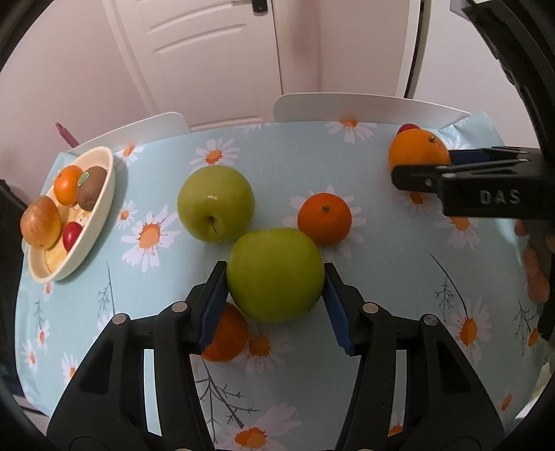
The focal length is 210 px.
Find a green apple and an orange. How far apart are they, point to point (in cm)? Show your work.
Green apple: pixel (276, 266), depth ≈ 9.0 cm
Orange: pixel (324, 218), depth ≈ 12.8 cm
Offset in the image plane ≈ 3.5 cm
Depth offset = 12.8 - 9.0 = 3.8 cm
Total distance = √(offset in the image plane² + depth offset²) = √(3.5² + 3.8²) = 5.2 cm
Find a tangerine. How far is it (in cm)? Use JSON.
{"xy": [415, 146], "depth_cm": 13.6}
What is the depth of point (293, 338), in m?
0.117
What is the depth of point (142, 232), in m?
0.171
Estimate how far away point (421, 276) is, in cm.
12.6
